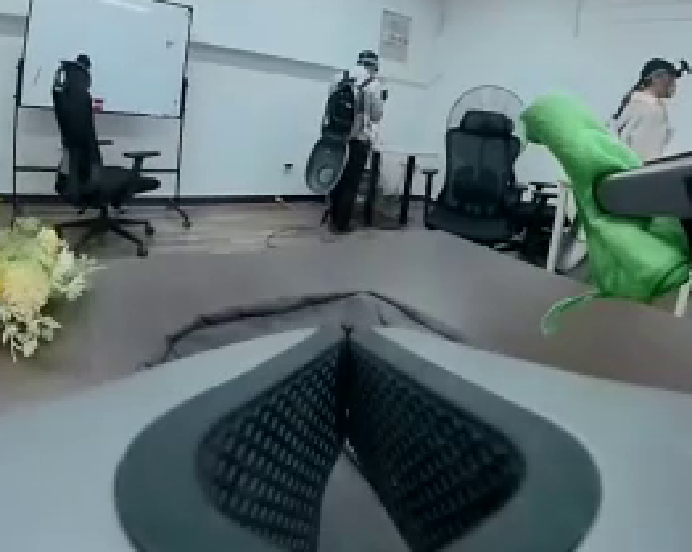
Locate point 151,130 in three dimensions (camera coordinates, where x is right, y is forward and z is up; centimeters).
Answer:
(-156.7, 282.8, 107.7)

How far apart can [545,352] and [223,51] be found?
3.416 m

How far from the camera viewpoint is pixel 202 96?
9.922 ft

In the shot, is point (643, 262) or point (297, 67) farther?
point (297, 67)

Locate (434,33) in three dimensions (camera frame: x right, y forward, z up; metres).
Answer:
(1.108, 4.088, 2.855)

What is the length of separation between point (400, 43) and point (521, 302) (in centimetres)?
414.2

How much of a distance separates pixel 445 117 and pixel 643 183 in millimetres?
4543

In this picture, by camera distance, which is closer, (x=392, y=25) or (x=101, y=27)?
(x=101, y=27)

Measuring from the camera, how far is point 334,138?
2.964 meters

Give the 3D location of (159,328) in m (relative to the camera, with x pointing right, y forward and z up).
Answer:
(-0.217, 0.465, -0.071)

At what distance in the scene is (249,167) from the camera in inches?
140.85

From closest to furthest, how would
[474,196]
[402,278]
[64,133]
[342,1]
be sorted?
[402,278] → [64,133] → [474,196] → [342,1]

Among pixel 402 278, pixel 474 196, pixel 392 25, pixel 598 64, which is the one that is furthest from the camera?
pixel 392 25

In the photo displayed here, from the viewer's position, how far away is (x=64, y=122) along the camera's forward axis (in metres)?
1.873

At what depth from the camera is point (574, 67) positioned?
2980 mm

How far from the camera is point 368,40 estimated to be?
363.1 centimetres

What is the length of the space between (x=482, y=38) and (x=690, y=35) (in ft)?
6.933

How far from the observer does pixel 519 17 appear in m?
3.227

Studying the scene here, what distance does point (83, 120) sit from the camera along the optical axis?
71.12 inches

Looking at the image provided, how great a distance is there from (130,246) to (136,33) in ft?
5.069

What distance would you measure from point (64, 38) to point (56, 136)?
2.469 ft

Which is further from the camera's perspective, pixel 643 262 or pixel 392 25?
pixel 392 25

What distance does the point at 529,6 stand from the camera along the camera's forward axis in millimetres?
3116
